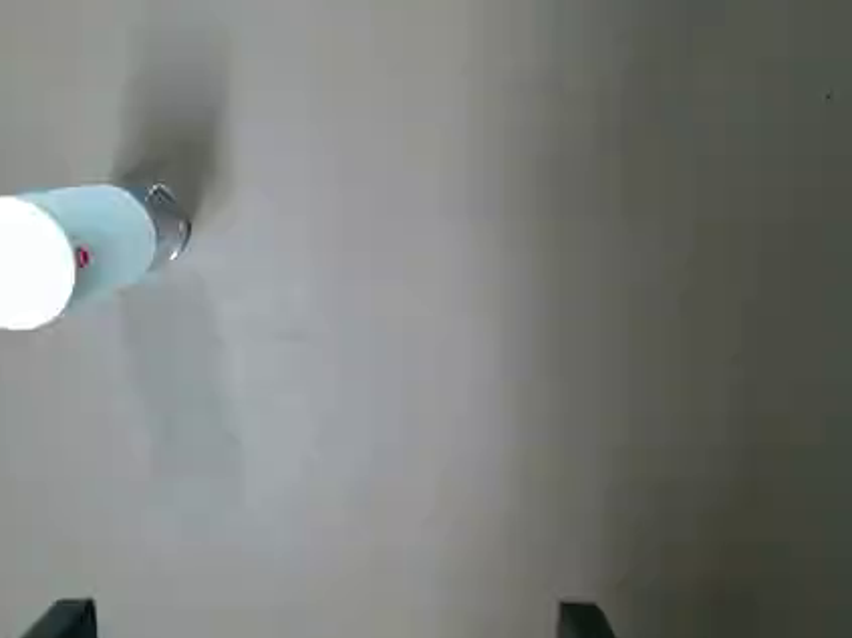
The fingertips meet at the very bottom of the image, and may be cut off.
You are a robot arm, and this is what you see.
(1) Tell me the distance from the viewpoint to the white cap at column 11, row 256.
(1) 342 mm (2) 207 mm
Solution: (1)
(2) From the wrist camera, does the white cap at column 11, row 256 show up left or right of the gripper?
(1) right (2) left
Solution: (2)
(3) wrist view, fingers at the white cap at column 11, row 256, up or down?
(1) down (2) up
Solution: (2)
